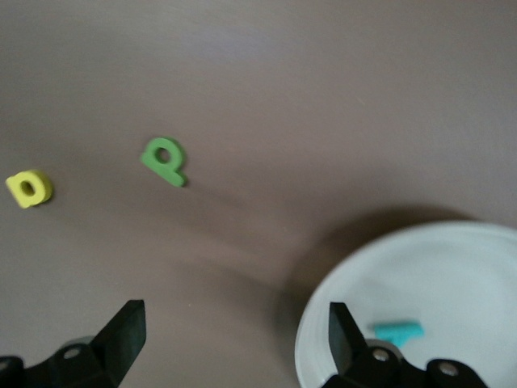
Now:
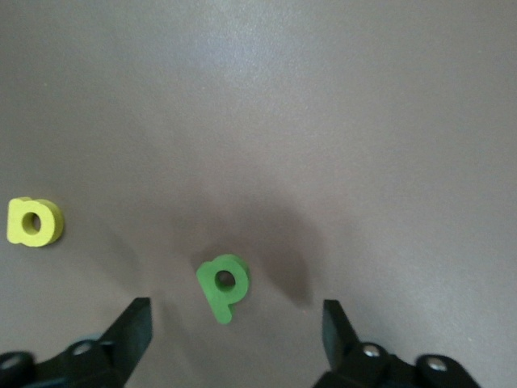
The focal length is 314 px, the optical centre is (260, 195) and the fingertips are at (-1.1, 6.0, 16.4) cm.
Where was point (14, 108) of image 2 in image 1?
out of view
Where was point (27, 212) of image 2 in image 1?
[22, 181]
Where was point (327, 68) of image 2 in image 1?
out of view
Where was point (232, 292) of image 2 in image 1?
[172, 161]
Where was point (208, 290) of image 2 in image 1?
[155, 168]
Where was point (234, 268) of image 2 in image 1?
[165, 143]
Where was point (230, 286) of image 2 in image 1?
[169, 157]
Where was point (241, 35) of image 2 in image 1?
out of view
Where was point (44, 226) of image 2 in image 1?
[37, 189]
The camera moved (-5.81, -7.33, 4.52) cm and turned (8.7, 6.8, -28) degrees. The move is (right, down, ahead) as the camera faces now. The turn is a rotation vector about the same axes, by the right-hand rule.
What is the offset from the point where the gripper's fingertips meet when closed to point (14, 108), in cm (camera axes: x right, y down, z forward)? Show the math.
Match in image 1: out of view, so can't triangulate
Estimated depth: about 16.1 cm
Right of the camera: about -12.8 cm
Down from the camera: about -4.5 cm
From the fingertips = (right, down, depth) - fingertips = (-12.8, -4.5, 16.1) - (-1.1, 6.0, 16.4) = (-11.7, -10.5, -0.3) cm
Would the fingertips close on that exact spot? no
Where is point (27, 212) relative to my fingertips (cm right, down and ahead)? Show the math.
Match in image 1: (22, 181)
Lens distortion: small
With the camera's turn undone = (22, 181) rotated by (-8.7, -6.8, 28) degrees = (-8, 100)
Disparity in y = 100 - 212 = -112 px
Pixels from centre = 100 - 195 = -95 px
Depth = (focal length * move down - pixels from centre * move ahead) / disparity = (314 * (-7.33) - (-95) * 4.52) / (-112) = (-2301.62 - (-429.4)) / (-112) = -1872.22 / (-112) = 16.7 cm
Right of the camera: about -12.6 cm
Down from the camera: about 1.0 cm
From the fingertips = (right, down, depth) - fingertips = (-12.6, 1.0, 16.7) - (-1.1, 6.0, 16.4) = (-11.5, -5.0, 0.3) cm
Would the fingertips close on that exact spot? no
